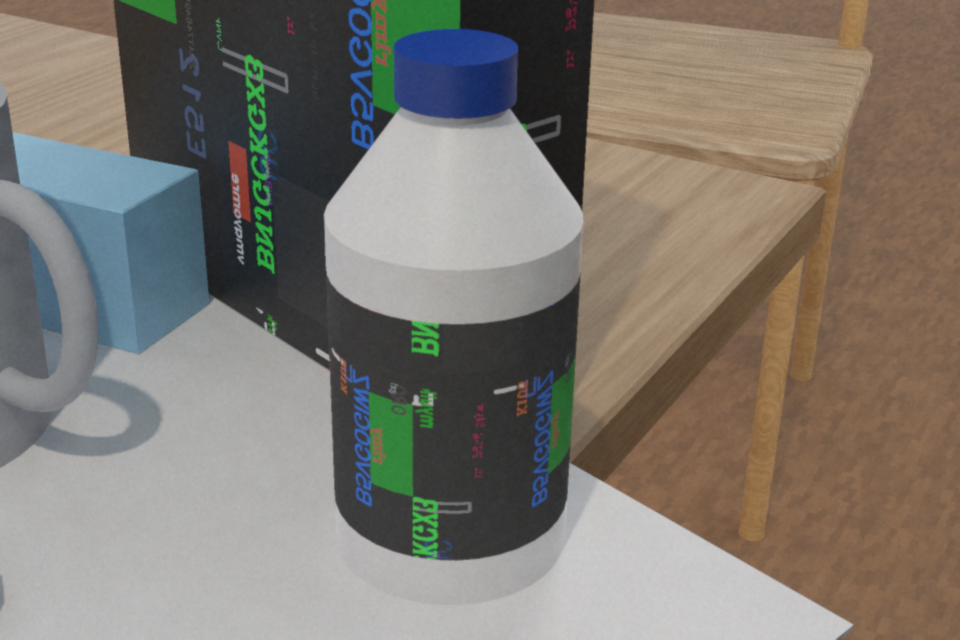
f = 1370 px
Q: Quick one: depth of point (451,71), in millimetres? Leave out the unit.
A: 318
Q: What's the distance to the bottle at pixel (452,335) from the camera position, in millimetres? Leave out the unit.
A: 330
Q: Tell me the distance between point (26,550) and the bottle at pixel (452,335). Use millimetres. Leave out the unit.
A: 147
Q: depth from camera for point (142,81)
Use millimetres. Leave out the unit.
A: 515
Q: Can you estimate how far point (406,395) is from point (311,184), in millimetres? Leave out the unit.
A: 132
